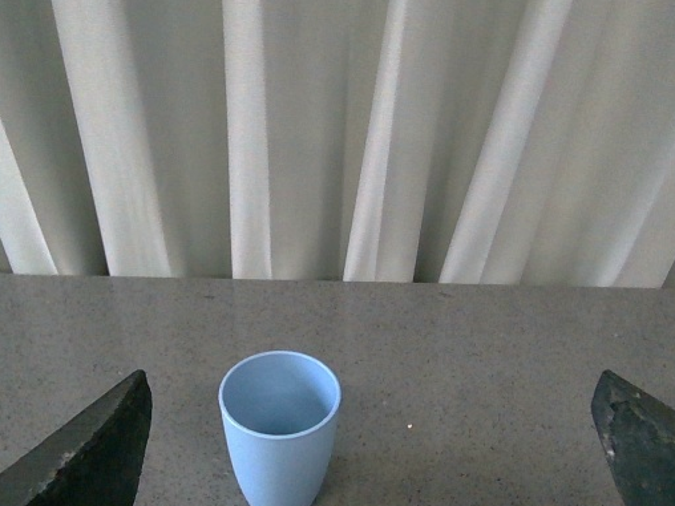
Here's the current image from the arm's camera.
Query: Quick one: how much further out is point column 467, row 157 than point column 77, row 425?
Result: 0.516 m
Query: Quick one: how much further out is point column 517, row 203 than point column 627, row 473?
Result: 0.512 m
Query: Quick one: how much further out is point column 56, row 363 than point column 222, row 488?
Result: 0.111 m
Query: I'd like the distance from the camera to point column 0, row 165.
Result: 0.548 m
